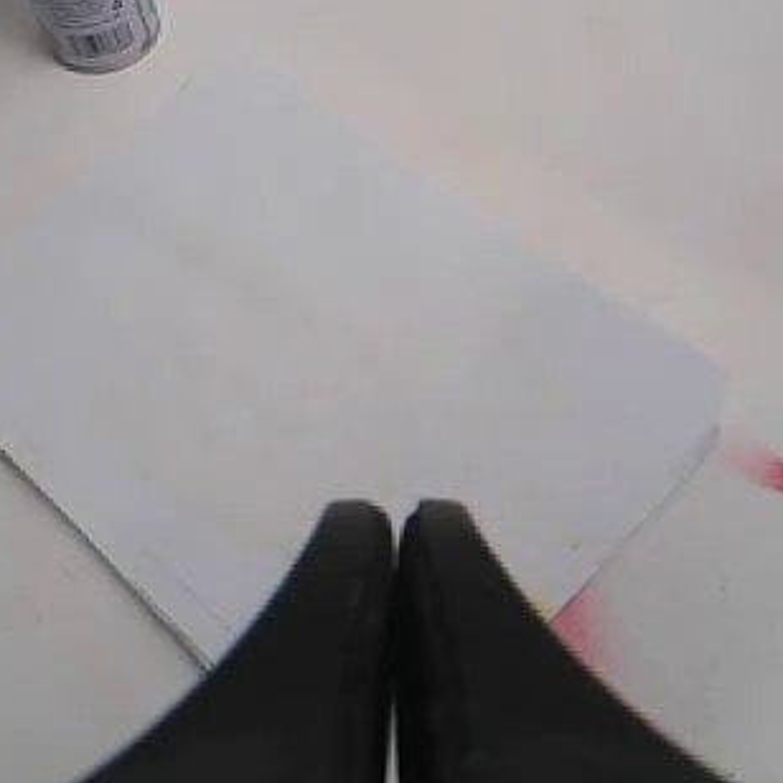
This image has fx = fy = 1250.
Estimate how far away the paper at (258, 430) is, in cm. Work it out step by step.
True span ≈ 22.9 cm
Edge pixels: (114, 569), (481, 217)
Span in pixels = √((481 − 114)² + (569 − 217)²) = 509 px
Distance = focal length × true span ÷ span in pixels = 1250 × 22.9 ÷ 509 = 56.2 cm
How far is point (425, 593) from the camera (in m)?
0.096
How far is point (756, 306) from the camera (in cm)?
55.1
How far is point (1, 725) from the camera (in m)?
0.479
